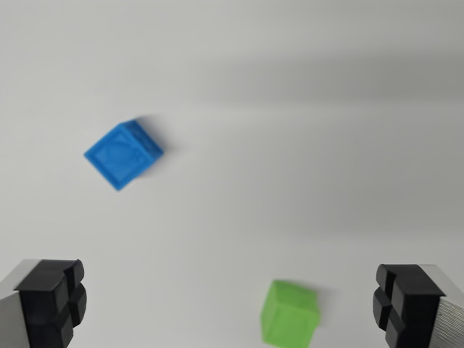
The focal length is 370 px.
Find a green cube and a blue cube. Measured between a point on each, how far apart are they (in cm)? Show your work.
Green cube: pixel (291, 315), depth ≈ 42.8 cm
Blue cube: pixel (126, 151), depth ≈ 39.7 cm
Gap across the image ≈ 26.1 cm
Depth gap = 42.8 - 39.7 = 3.1 cm
Distance = √(gap across the image² + depth gap²) = √(26.1² + 3.1²) = 26.3 cm
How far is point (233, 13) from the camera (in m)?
0.412
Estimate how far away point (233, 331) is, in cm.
49.5
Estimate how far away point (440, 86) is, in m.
0.425
